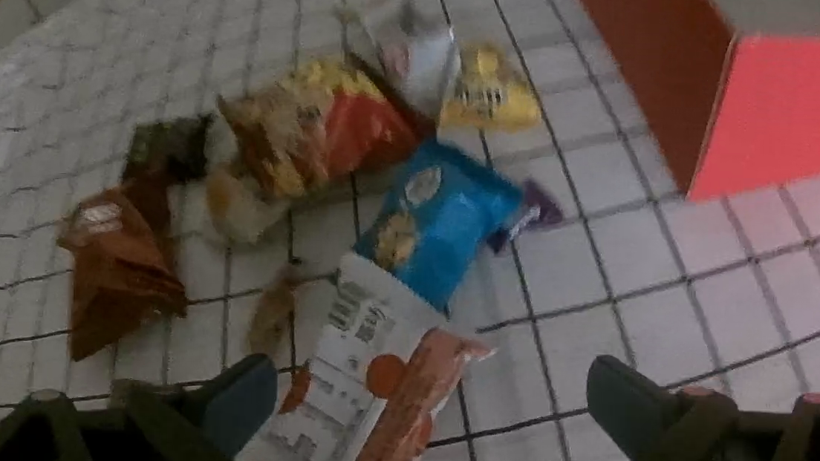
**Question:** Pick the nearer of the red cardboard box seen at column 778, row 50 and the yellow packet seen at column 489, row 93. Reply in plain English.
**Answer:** The red cardboard box is closer to the camera.

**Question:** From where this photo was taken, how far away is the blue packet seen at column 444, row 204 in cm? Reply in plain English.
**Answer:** About 23.8 cm from the camera.

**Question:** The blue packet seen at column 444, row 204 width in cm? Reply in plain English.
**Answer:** About 4.9 cm across.

